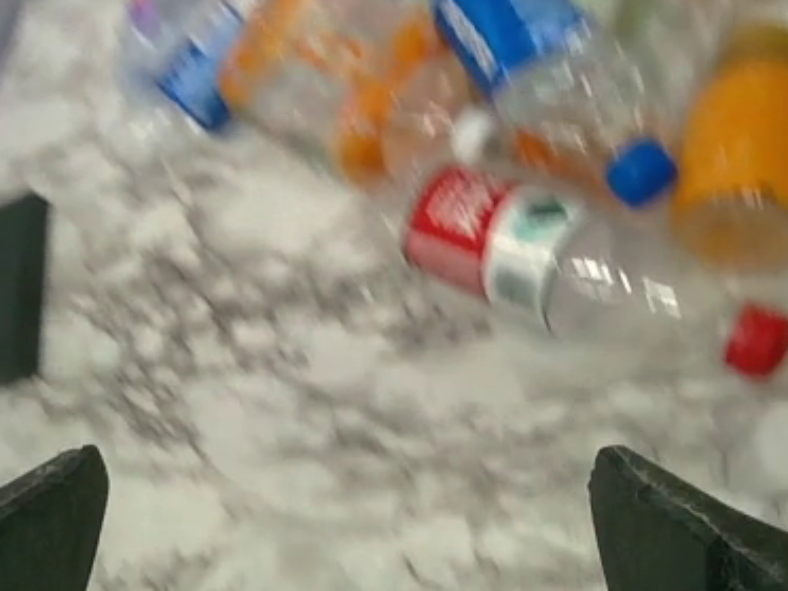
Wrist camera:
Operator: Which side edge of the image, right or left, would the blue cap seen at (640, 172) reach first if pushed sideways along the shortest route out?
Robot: right
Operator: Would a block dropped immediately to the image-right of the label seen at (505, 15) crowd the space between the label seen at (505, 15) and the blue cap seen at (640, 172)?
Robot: yes
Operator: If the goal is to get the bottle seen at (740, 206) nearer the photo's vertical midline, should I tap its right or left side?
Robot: right
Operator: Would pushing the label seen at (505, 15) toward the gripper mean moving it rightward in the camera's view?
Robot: no
